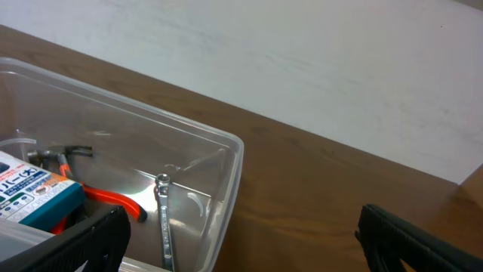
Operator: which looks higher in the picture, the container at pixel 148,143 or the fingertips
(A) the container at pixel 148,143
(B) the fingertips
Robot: (A) the container at pixel 148,143
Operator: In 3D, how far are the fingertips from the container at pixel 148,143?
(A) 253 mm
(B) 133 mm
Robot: (A) 253 mm
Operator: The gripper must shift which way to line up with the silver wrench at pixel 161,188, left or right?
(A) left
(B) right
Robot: (A) left
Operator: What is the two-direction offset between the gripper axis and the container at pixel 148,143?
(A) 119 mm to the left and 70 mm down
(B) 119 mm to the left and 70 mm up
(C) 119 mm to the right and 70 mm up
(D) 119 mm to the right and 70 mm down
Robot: (A) 119 mm to the left and 70 mm down
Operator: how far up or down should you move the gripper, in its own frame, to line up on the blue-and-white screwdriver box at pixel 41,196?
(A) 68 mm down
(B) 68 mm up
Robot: (A) 68 mm down
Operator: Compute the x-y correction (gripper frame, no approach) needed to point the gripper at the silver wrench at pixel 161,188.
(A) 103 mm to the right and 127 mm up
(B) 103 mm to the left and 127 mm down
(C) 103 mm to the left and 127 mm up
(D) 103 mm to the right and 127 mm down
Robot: (B) 103 mm to the left and 127 mm down
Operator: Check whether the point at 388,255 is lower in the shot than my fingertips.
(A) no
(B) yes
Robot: (B) yes
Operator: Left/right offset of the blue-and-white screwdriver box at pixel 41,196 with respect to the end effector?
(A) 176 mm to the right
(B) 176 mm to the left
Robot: (B) 176 mm to the left
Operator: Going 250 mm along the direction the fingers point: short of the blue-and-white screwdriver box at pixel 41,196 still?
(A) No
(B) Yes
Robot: (A) No
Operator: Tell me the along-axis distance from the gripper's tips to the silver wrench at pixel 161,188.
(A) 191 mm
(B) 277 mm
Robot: (A) 191 mm
